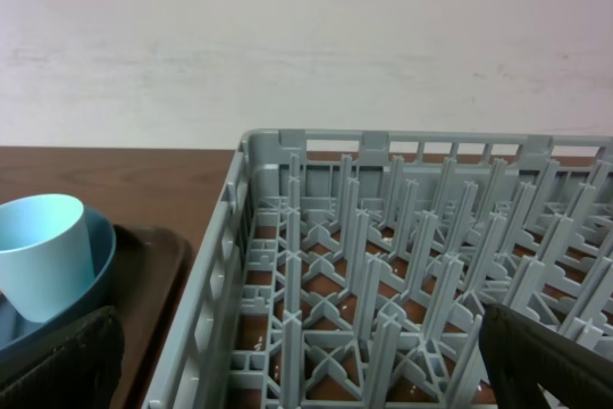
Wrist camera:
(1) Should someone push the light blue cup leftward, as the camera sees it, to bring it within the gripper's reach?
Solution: no
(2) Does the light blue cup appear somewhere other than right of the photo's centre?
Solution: yes
